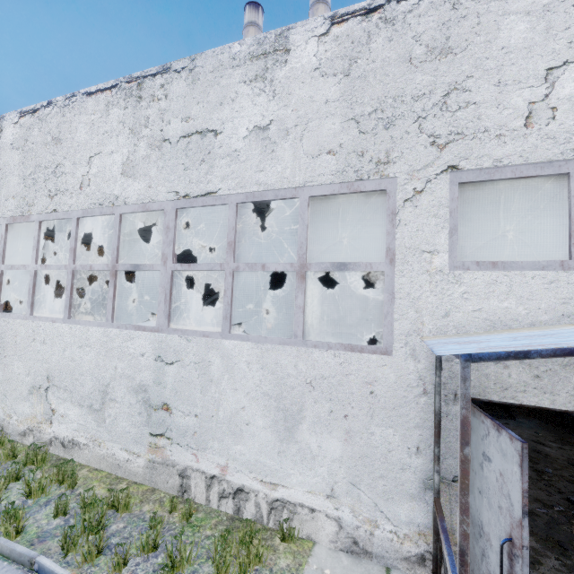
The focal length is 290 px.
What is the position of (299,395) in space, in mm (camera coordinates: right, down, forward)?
(181, 1617, 4293)

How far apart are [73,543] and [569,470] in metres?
9.09

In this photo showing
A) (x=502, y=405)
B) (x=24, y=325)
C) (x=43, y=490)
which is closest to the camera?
(x=43, y=490)

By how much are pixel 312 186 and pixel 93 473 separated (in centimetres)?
656

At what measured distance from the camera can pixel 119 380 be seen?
5527 millimetres

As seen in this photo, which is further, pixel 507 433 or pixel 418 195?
pixel 418 195

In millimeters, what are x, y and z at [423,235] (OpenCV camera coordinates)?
(1840, -694, 3861)

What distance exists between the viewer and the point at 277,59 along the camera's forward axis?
4832 millimetres

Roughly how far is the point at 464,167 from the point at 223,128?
391 centimetres

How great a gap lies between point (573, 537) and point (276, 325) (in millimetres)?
8928

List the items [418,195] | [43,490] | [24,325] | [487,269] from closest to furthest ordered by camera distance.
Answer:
[487,269] < [418,195] < [43,490] < [24,325]

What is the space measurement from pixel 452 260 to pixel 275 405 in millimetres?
3258

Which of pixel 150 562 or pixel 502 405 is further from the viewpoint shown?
pixel 502 405

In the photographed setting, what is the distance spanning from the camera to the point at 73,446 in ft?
19.1

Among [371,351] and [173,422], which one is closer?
[371,351]

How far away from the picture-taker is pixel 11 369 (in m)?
6.70

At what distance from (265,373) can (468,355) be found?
297cm

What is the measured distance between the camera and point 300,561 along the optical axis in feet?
12.3

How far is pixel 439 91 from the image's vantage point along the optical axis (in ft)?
12.9

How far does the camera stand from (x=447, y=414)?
11.9 ft

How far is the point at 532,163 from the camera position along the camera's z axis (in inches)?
139

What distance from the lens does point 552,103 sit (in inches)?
137

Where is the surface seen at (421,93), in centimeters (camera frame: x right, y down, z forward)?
(187, -269, 400)
